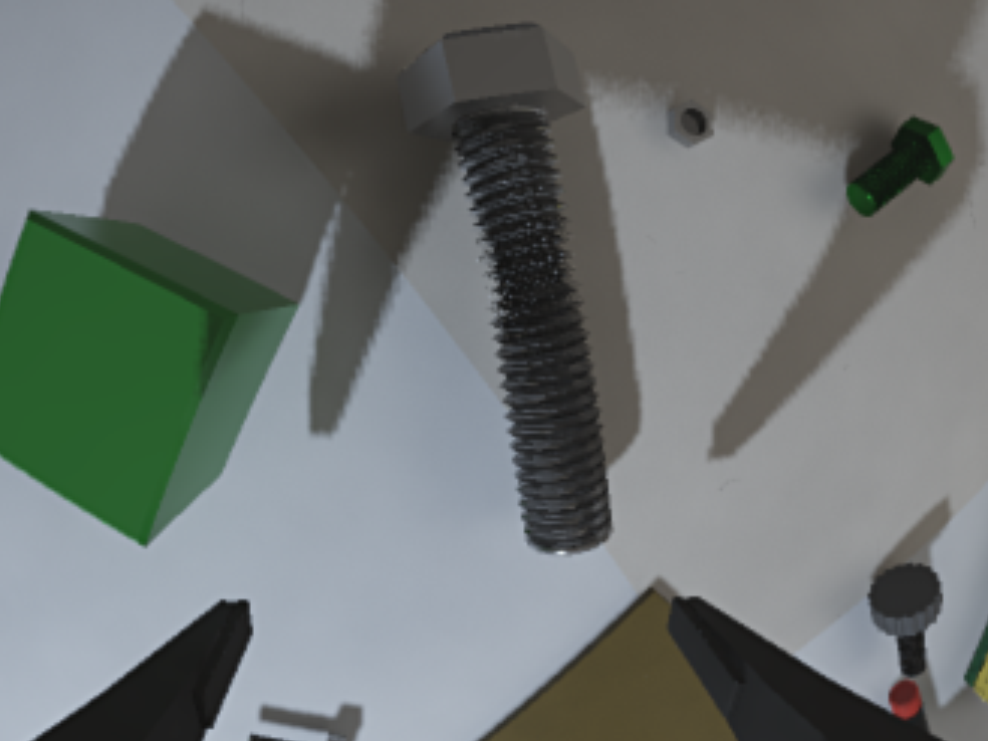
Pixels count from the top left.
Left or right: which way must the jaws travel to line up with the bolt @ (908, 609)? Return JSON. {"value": "right"}
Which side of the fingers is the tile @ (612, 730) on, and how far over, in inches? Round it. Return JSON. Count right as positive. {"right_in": 2}
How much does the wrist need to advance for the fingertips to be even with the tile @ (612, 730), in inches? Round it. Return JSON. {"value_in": 1}
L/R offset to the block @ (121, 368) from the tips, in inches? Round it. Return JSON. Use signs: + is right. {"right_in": -2}
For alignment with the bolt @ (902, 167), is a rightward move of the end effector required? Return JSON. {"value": true}
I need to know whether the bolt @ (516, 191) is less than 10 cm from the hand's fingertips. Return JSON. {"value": true}
